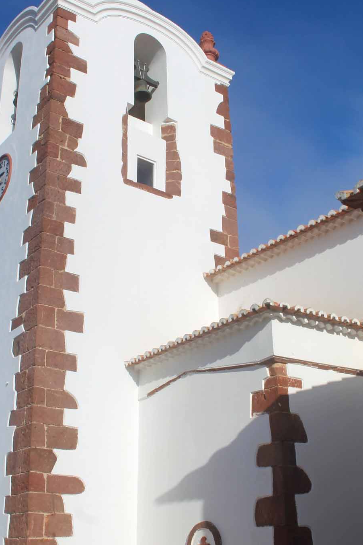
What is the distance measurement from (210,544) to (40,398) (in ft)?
8.33

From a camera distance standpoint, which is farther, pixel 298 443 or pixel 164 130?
pixel 164 130

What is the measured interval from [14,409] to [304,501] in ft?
12.0

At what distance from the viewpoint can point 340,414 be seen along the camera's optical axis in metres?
7.81

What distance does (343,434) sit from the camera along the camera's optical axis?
7.75 metres

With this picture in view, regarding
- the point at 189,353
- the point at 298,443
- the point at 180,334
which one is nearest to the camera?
the point at 298,443

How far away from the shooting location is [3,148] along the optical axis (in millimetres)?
11372

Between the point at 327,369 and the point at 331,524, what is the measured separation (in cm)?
157

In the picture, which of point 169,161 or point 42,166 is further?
point 169,161

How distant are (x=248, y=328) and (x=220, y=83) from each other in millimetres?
6483

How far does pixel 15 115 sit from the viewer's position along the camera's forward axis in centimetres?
1185

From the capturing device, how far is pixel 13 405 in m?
8.85

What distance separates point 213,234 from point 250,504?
207 inches

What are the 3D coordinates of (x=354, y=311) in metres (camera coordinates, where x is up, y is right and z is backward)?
(-0.48, 2.11, -9.02)

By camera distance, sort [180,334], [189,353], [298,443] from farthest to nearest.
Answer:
[180,334] → [189,353] → [298,443]

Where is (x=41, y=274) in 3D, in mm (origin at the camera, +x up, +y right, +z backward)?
(-20, -1731, -9090)

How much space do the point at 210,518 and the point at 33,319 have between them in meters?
3.15

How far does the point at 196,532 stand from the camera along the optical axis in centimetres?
792

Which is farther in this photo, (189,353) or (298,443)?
(189,353)

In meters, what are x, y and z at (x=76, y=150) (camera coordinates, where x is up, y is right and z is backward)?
(1.68, -1.45, -10.18)

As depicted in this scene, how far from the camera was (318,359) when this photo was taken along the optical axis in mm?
7834

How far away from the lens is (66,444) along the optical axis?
859 centimetres

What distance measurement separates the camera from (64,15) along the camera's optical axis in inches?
431
